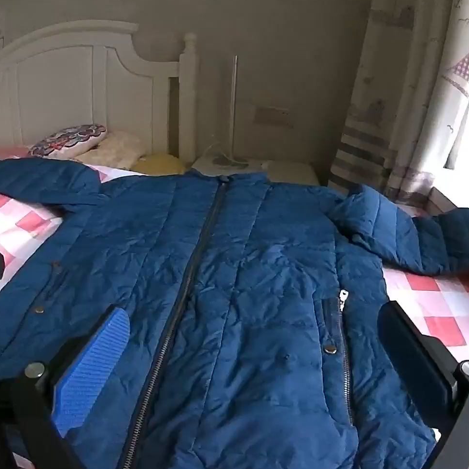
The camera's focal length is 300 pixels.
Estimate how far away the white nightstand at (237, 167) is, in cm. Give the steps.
Real span ≈ 52.0 cm
Edge pixels: (193, 164), (315, 174)
Apparent span = √((315 - 193)² + (174 - 164)²) = 122 px
Distance from the camera = focal length × real span / apparent span = 300 × 52.0 / 122 = 127.9 cm
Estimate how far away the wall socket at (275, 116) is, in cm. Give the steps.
Real span ≈ 17.4 cm
Edge pixels: (254, 114), (293, 119)
Apparent span = √((293 - 254)² + (119 - 114)²) = 39 px
Distance from the camera = focal length × real span / apparent span = 300 × 17.4 / 39 = 133.8 cm
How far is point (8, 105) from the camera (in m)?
1.15
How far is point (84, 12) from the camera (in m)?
0.98
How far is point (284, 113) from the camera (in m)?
1.24
